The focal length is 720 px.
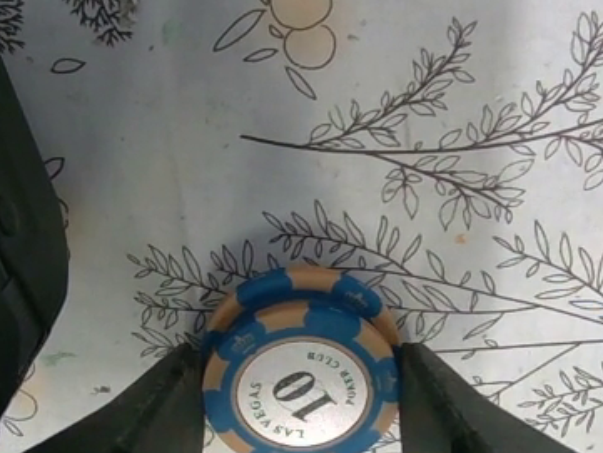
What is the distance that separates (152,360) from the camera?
15.0cm

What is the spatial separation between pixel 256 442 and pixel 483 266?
0.057 m

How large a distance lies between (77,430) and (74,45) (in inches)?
2.53

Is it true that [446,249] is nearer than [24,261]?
No

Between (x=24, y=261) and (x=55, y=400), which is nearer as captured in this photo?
(x=24, y=261)

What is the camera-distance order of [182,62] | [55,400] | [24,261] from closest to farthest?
1. [24,261]
2. [182,62]
3. [55,400]

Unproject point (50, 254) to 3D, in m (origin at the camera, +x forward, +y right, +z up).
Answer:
(0.114, -0.039, -0.005)

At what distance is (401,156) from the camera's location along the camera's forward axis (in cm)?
13.3

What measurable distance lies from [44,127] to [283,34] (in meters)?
0.045

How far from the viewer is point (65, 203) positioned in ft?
0.442

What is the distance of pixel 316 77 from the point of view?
0.416ft

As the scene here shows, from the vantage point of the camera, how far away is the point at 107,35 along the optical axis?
0.123 meters

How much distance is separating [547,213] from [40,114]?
0.095 metres

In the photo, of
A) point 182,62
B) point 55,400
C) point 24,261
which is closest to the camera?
point 24,261

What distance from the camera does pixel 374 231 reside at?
0.139 metres

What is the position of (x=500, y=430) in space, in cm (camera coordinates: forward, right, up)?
(9.4, 2.6, -2.7)

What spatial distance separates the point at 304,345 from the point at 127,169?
46 mm

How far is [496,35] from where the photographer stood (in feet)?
0.409

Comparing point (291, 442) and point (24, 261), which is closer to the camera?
point (24, 261)

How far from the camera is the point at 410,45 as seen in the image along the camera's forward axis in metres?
0.125

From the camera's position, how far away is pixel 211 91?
0.417ft

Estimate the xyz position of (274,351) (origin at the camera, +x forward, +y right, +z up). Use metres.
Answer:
(0.134, -0.005, -0.024)

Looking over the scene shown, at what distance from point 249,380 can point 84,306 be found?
0.121 feet
